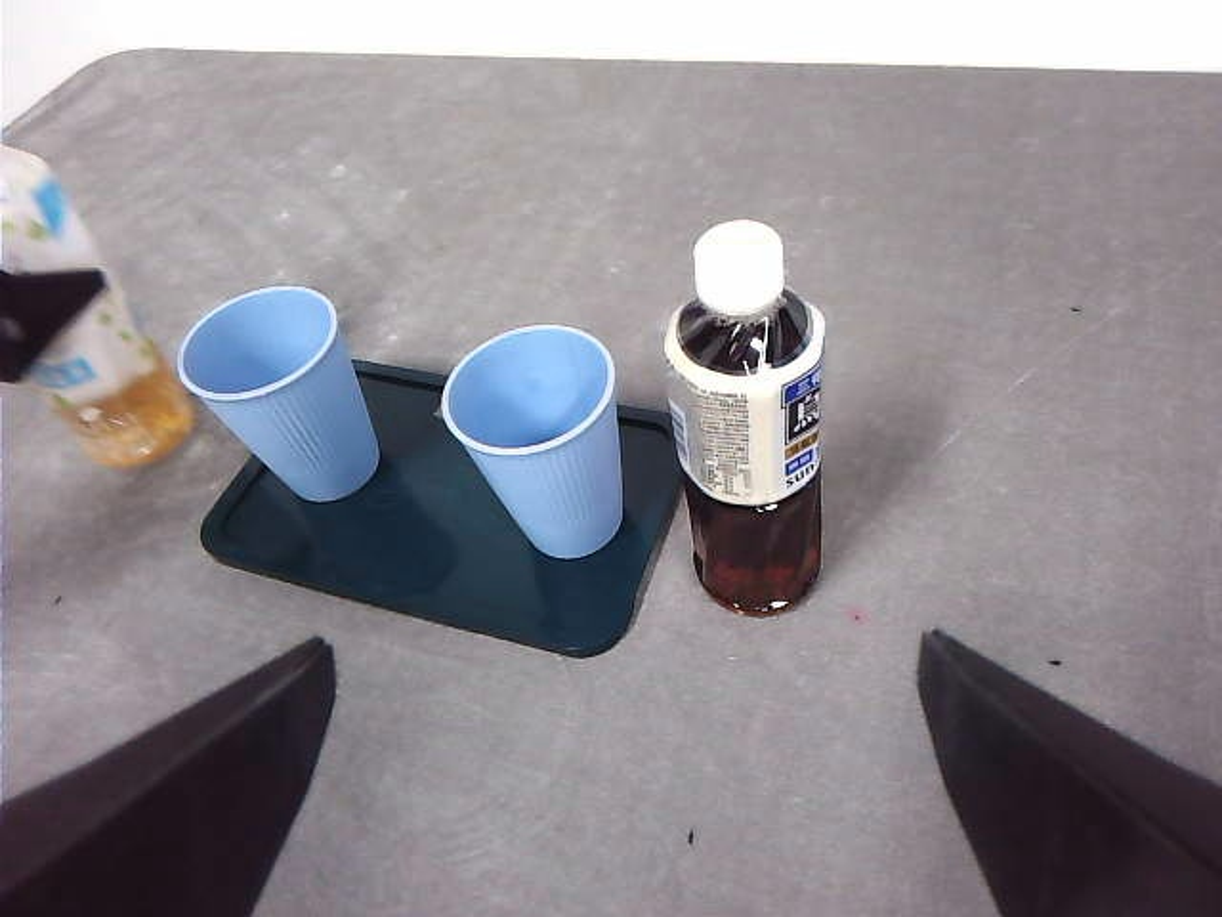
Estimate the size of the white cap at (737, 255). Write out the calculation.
Actual size ~ 3.3 cm
Endpoints: (736, 220), (741, 313)
Size in pixels = sqrt((741 - 736)**2 + (313 - 220)**2) = 93 px
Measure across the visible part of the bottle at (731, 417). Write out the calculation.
Actual size ~ 5.6 cm
Endpoints: (673, 417), (818, 419)
Size in pixels = sqrt((818 - 673)**2 + (419 - 417)**2) = 145 px
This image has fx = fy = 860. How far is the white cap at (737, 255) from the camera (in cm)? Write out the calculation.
Distance = focal length * actual size / size in pixels = 860 * 3.3 / 93 = 30.5 cm
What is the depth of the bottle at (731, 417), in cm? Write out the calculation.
Distance = focal length * actual size / size in pixels = 860 * 5.6 / 145 = 33.2 cm
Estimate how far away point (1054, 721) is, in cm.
9.4
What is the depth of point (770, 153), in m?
0.673
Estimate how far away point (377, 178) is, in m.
0.722
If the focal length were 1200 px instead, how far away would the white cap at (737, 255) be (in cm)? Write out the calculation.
Distance = focal length * actual size / size in pixels = 1200 * 3.3 / 93 = 42.6 cm
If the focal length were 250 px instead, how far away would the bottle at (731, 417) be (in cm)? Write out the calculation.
Distance = focal length * actual size / size in pixels = 250 * 5.6 / 145 = 9.7 cm
